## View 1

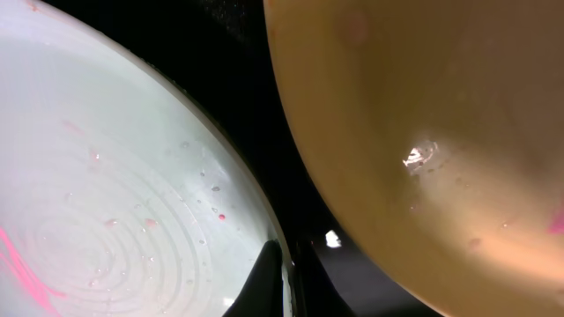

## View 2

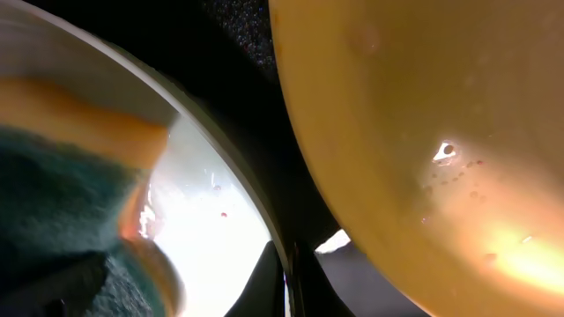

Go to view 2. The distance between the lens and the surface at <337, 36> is 6.5cm.
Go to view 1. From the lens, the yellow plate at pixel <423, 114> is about 7.6cm away.
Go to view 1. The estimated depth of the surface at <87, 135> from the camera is 9.3cm.
